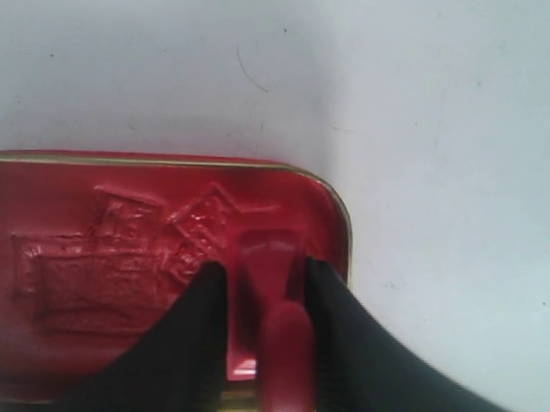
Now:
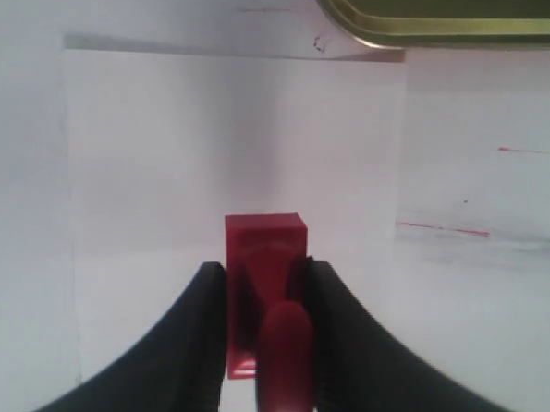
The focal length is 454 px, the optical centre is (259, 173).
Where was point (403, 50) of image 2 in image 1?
out of view
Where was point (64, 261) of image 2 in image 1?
out of view
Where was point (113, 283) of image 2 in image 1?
out of view
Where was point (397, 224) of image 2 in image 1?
out of view
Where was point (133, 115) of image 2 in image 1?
out of view
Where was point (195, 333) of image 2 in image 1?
on the gripper
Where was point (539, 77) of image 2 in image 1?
out of view
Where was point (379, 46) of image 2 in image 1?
out of view
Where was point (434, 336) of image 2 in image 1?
out of view
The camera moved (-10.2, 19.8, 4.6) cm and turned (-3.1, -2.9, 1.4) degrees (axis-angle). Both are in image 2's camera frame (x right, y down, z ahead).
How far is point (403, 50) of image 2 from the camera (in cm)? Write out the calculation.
Same point in image 1: out of view, so can't triangulate
Estimated depth ≈ 14.9 cm
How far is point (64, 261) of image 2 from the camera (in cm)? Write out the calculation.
Same point in image 1: out of view, so can't triangulate
Estimated depth ≈ 15.7 cm
